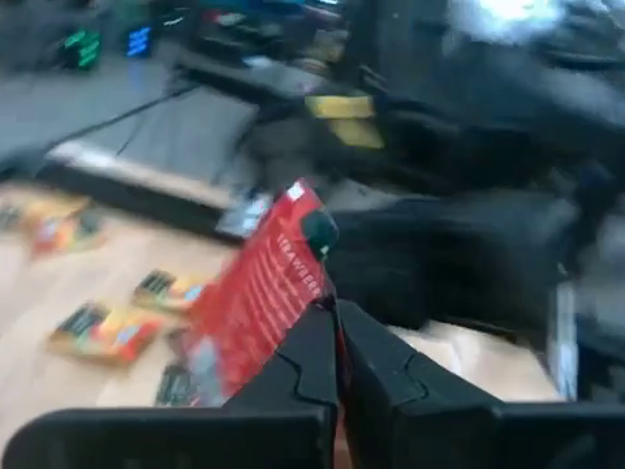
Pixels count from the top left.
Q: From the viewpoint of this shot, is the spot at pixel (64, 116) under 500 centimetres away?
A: yes
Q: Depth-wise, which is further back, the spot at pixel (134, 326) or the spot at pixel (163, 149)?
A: the spot at pixel (163, 149)
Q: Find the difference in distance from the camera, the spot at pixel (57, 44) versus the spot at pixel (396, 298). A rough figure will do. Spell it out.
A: three hundred eighty-five centimetres
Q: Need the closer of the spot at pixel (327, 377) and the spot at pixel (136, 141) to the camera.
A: the spot at pixel (327, 377)
